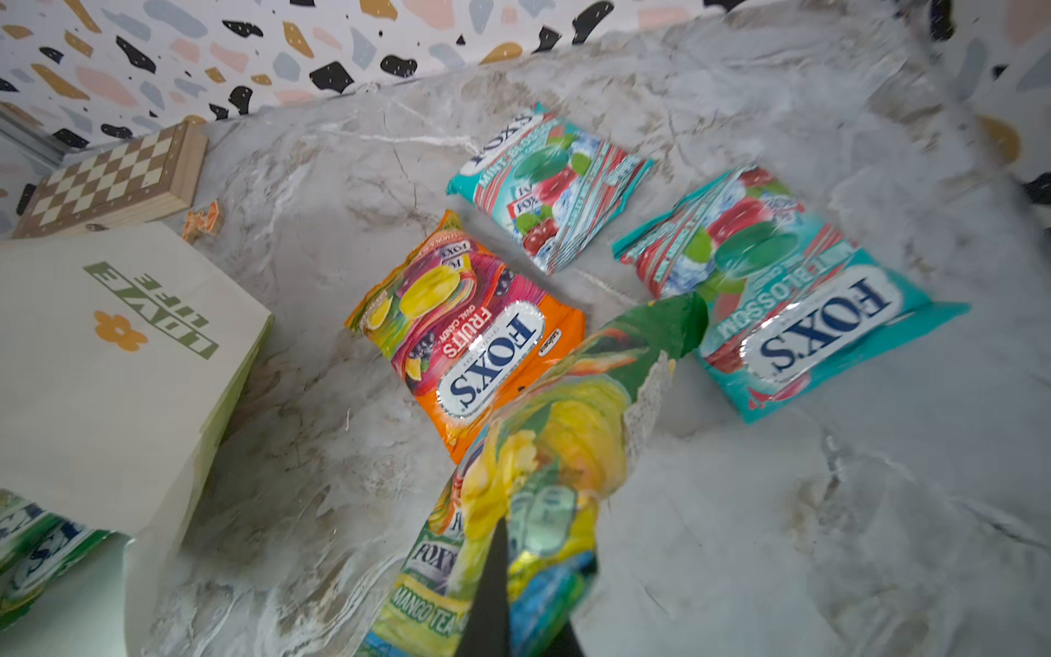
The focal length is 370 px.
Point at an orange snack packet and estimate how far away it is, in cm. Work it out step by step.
Position in the image: (468, 332)
Endpoints: (405, 383), (516, 273)
Apparent size = √((516 - 405)² + (383 - 273)²) = 156 px
Physical size ≈ 11.5 cm
Depth = focal length × physical size / apparent size = 370 × 11.5 / 156 = 27.3 cm
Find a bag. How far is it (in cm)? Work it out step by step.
Position in the image: (808, 309)
Endpoints: (713, 181), (857, 363)
Apparent size = √((857 - 713)² + (363 - 181)²) = 232 px
Physical size ≈ 14.3 cm
Depth = focal length × physical size / apparent size = 370 × 14.3 / 232 = 22.8 cm
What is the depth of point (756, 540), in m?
0.213
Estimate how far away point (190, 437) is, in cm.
18.8
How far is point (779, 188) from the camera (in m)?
0.257
